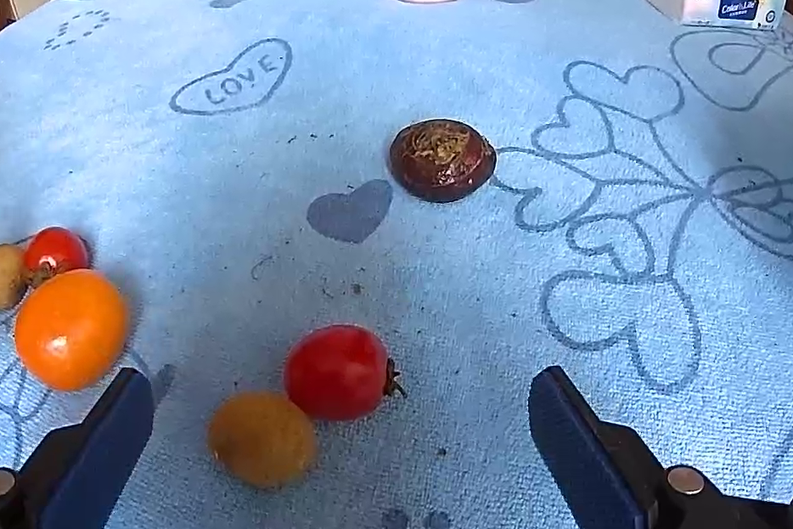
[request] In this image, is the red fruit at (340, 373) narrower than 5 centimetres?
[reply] Yes
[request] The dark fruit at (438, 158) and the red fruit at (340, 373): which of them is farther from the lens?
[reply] The dark fruit
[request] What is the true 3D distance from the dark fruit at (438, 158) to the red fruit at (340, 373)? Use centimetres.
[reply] 9.7 centimetres
